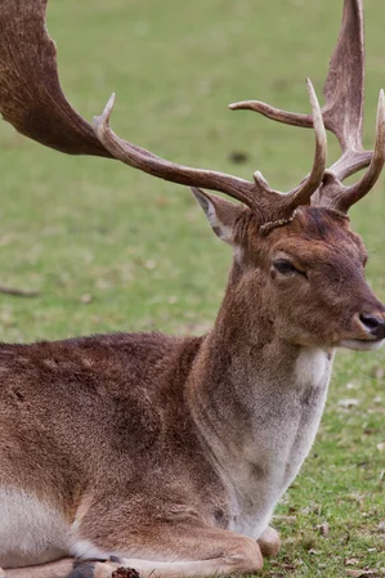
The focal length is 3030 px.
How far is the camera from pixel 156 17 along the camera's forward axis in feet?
159

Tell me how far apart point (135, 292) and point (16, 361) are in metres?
8.92

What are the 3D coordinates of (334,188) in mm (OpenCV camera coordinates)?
(653, -463, 13938)

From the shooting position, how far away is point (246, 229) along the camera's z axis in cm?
1389

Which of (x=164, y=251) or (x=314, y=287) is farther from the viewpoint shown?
(x=164, y=251)

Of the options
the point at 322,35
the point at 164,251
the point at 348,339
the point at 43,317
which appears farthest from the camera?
the point at 322,35

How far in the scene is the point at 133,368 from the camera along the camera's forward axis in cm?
1442

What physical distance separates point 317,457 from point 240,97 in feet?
70.4

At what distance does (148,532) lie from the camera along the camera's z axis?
1331 centimetres

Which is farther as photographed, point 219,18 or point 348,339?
point 219,18

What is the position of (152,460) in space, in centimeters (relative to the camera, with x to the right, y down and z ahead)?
(-18, 77, 1371)

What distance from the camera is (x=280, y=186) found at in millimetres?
29393

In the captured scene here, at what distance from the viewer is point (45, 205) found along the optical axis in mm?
28685

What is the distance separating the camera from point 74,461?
1365 cm

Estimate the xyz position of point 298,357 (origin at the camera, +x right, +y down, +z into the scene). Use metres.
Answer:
(0.47, 0.30, 13.51)

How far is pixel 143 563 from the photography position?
13142 mm

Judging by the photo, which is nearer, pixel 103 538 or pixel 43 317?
pixel 103 538

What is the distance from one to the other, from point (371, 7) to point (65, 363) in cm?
3607

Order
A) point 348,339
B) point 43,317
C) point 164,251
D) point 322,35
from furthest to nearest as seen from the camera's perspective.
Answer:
point 322,35 → point 164,251 → point 43,317 → point 348,339

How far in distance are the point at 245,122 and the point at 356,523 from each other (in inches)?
826

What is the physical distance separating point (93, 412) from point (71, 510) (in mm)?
558

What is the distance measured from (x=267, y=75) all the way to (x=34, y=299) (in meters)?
18.3

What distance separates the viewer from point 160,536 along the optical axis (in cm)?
1327
